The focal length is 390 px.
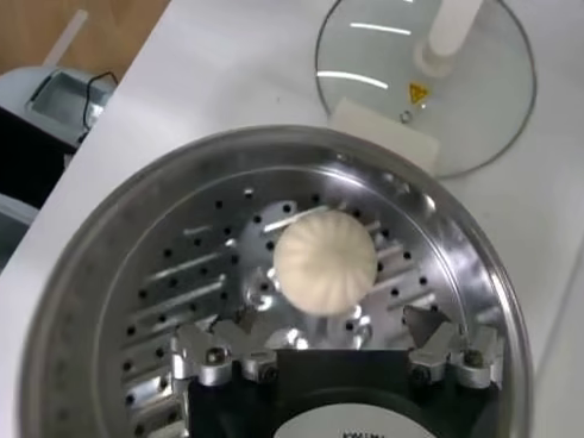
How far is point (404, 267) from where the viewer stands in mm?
305

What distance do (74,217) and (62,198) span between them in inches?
1.08

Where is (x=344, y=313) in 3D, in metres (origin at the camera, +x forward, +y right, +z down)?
(0.300, 0.041, 0.073)

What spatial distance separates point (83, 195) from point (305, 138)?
0.333m

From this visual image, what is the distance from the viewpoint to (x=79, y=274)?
248mm

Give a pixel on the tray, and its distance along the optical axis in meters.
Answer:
[183,280], 0.304 meters

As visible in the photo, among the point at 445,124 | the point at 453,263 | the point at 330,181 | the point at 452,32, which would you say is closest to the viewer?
the point at 453,263

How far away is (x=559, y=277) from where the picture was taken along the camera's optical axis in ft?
1.453

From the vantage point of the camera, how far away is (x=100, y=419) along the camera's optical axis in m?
0.283

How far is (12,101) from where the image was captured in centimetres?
103.0

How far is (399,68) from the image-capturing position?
0.489 m

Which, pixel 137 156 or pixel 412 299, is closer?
pixel 412 299

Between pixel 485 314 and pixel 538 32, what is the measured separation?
17.45 inches

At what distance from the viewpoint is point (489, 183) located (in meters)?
0.463

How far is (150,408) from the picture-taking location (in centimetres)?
28.9

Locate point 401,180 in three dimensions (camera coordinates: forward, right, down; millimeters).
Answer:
(253, 72, -25)

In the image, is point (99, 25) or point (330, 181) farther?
point (99, 25)

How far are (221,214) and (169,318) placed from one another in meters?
0.088
